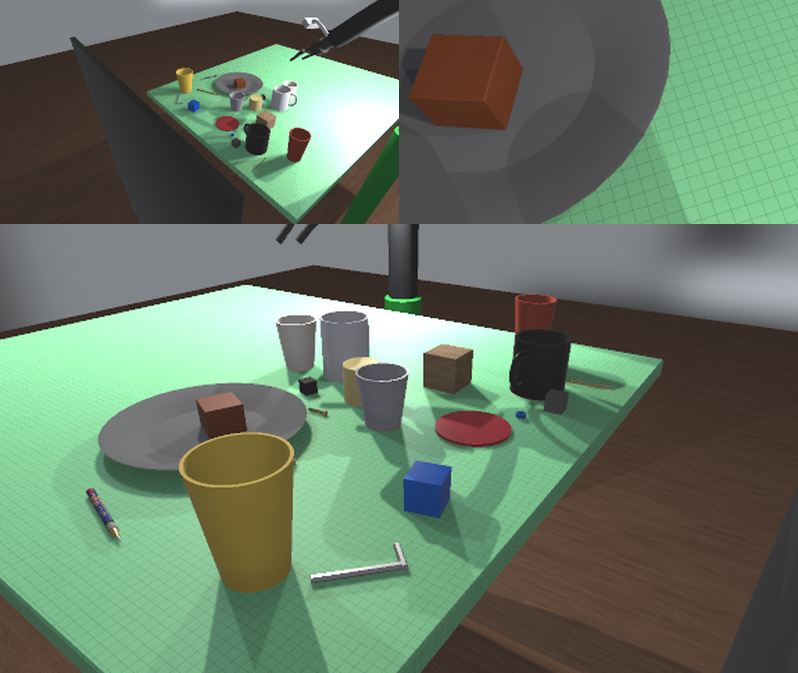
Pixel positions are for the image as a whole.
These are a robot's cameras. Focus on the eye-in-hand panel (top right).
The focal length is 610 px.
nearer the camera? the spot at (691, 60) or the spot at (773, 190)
spot at (773, 190)
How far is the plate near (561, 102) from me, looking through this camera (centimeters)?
42.3
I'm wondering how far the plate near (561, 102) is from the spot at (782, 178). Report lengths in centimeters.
15.6
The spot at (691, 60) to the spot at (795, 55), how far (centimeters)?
7.1
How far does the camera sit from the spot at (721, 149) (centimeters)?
38.3
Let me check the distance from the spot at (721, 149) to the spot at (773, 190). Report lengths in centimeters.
4.3
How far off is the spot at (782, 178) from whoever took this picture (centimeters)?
36.4
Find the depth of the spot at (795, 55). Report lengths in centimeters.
40.5
